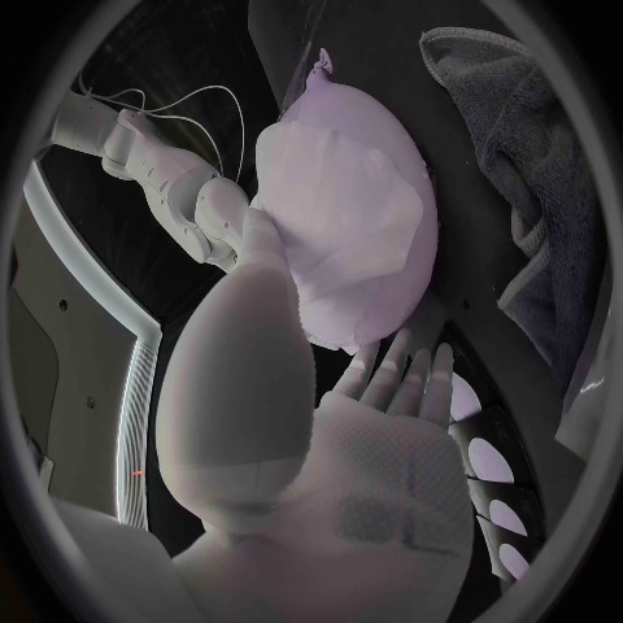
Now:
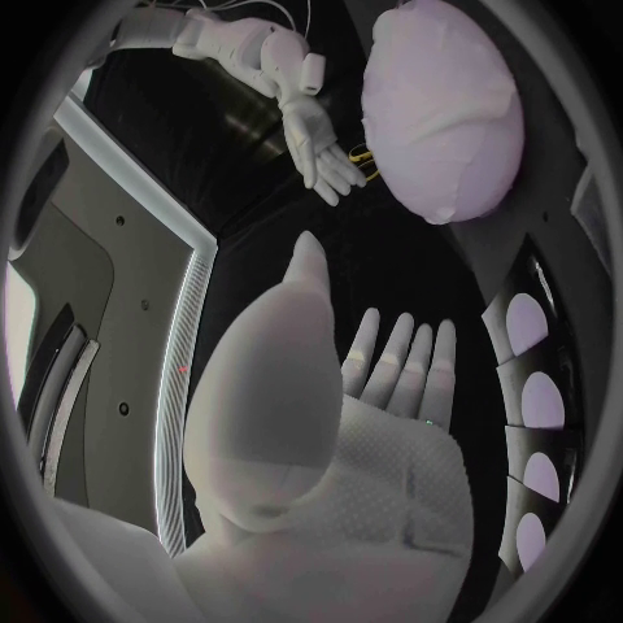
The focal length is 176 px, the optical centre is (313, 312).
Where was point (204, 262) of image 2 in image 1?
[149, 349]
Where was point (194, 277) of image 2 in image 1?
[139, 365]
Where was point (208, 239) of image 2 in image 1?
[151, 325]
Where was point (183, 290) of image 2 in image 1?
[129, 382]
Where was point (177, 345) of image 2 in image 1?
[128, 443]
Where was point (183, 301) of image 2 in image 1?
[130, 395]
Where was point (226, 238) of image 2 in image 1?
[170, 322]
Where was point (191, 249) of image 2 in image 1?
[134, 337]
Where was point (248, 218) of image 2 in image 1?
[190, 302]
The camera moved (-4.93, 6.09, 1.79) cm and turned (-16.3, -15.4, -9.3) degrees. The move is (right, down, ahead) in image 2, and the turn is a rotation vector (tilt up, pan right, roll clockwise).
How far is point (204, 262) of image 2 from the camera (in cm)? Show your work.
In image 1: (149, 349)
Lens distortion: too large to triangulate
Depth ≈ 142.5 cm
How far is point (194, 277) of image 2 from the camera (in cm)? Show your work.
In image 1: (139, 365)
Lens distortion: too large to triangulate
Depth ≈ 132.1 cm
